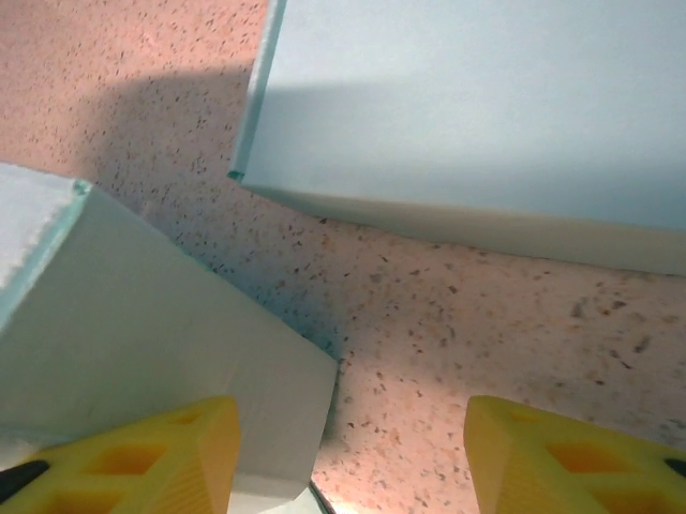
Relative to the camera, point x=136, y=118 sits at a depth of twenty-five centimetres.
The z-distance from the camera to point x=606, y=211 is eight centimetres.
In the real scene, point x=606, y=211 and point x=327, y=195 are separated by six centimetres, point to point.
The camera sees point x=157, y=100 at a depth of twenty-four centimetres.
Relative to the camera, point x=327, y=195 sits at a depth of eleven centimetres.
In this image, the depth of point x=586, y=290 is roughly eleven centimetres.
Point x=307, y=483 has a depth from the camera of thirteen centimetres.
In this image, the depth of point x=304, y=126 is roughly twelve centimetres.
